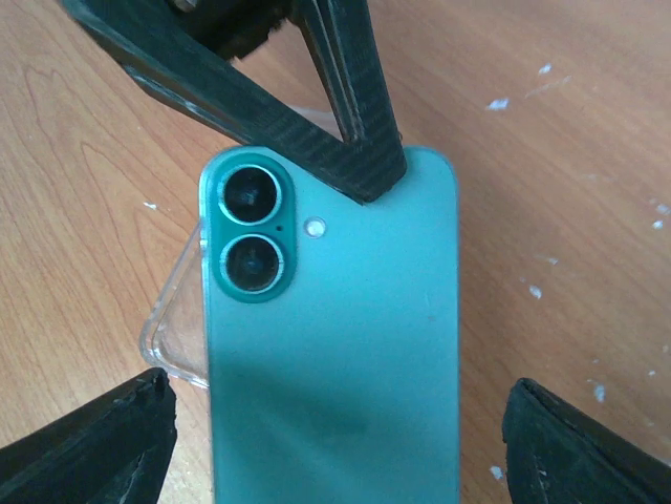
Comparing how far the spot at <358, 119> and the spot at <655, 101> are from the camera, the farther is the spot at <655, 101>.
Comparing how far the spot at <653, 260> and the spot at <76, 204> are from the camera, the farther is the spot at <76, 204>.
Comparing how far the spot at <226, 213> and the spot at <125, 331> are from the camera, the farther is the spot at <125, 331>.
